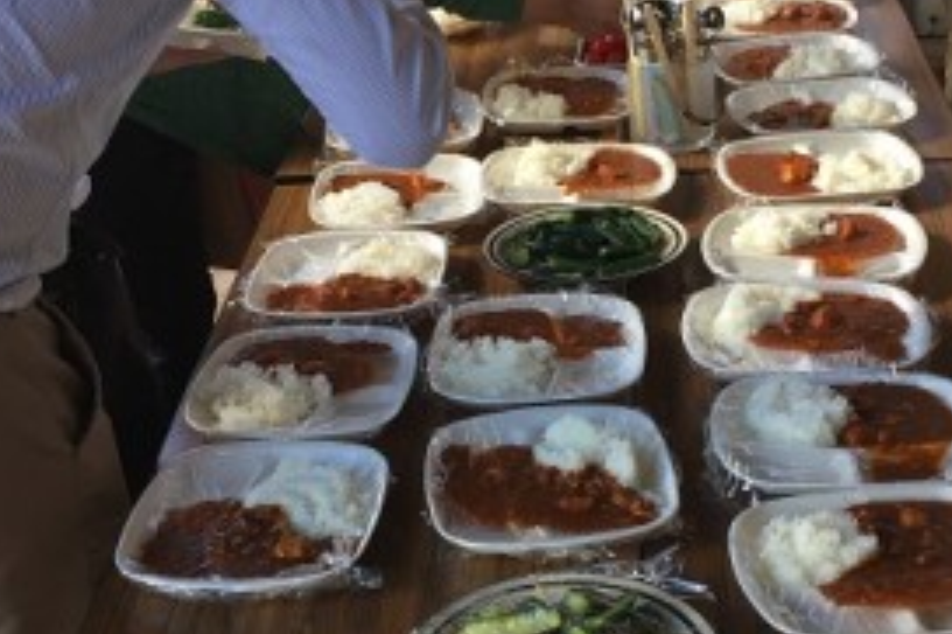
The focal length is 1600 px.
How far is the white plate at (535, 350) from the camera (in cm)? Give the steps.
Opposite edges: (425, 360), (646, 341)
Actual span ≈ 29.3 cm
Span in the image = √((646 - 425)² + (360 - 341)²) = 222 px
Distance = focal length × actual span / span in the image = 1600 × 29.3 / 222 = 211.2 cm
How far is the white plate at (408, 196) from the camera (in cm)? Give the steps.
Opposite edges: (310, 191), (485, 191)
Actual span ≈ 29.5 cm
Span in the image = 485 - 310 = 175 px
Distance = focal length × actual span / span in the image = 1600 × 29.5 / 175 = 269.7 cm
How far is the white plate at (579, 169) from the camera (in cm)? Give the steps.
Opposite edges: (482, 174), (677, 170)
Actual span ≈ 33.2 cm
Span in the image = √((677 - 482)² + (174 - 170)²) = 195 px
Distance = focal length × actual span / span in the image = 1600 × 33.2 / 195 = 272.4 cm
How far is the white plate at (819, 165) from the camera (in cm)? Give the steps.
Opposite edges: (713, 165), (925, 165)
Actual span ≈ 35.4 cm
Span in the image = 925 - 713 = 212 px
Distance = focal length × actual span / span in the image = 1600 × 35.4 / 212 = 267.2 cm
